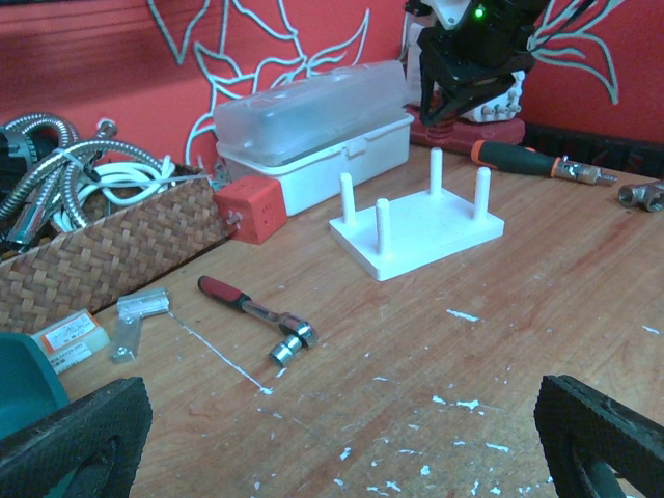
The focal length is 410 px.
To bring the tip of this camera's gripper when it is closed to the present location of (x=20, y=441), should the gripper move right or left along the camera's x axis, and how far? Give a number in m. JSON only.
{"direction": "left", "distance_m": 0.051}

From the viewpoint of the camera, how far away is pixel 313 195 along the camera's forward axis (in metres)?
0.536

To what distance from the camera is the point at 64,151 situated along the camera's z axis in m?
0.393

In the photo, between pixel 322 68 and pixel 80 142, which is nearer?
pixel 80 142

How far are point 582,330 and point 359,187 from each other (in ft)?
1.157

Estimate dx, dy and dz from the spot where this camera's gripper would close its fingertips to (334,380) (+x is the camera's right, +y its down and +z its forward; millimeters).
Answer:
(-4, 61, 207)

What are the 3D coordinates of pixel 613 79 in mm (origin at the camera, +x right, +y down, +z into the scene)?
(403, -256, 586)

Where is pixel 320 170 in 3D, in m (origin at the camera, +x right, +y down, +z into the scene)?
(-0.025, -0.108, 0.525)

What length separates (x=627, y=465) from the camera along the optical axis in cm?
6.5

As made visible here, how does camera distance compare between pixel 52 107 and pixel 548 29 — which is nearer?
pixel 52 107

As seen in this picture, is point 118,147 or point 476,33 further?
point 118,147

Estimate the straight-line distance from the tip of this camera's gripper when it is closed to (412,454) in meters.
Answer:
0.182

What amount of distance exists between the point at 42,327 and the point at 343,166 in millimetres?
381

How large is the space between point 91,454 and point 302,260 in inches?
14.47

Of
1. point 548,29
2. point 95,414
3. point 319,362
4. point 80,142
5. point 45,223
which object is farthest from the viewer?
point 548,29

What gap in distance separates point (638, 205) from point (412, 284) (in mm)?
299

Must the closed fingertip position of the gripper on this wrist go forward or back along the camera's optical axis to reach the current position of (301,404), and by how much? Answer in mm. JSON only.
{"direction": "forward", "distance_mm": 192}

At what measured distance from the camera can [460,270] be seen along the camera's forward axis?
1.305ft

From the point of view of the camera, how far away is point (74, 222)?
381mm

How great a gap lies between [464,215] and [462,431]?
26.3 centimetres

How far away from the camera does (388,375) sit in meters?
0.301

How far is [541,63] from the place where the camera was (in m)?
0.654

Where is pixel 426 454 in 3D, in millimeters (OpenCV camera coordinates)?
(54, 123, 246)

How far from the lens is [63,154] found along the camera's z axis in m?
0.392

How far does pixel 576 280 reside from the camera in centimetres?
36.7

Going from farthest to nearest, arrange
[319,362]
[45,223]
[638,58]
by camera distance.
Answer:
[638,58], [45,223], [319,362]

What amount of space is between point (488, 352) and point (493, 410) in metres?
0.052
